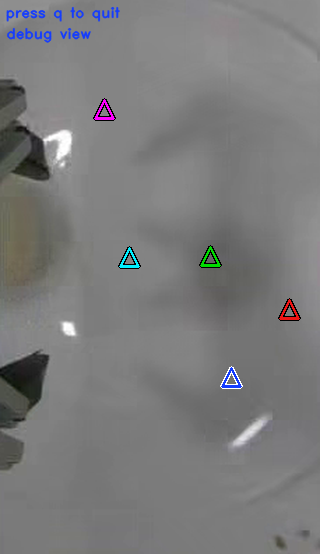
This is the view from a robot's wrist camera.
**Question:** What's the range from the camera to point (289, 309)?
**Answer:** 29.7 centimetres

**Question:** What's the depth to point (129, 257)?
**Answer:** 29.8 centimetres

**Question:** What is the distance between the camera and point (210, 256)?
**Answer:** 29.6 centimetres

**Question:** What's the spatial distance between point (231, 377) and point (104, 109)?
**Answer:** 18.9 centimetres

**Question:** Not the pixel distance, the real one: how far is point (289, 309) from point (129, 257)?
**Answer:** 10.7 centimetres

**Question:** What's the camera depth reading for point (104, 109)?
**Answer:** 28.4 centimetres

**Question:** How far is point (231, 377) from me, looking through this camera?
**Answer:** 30.3 centimetres

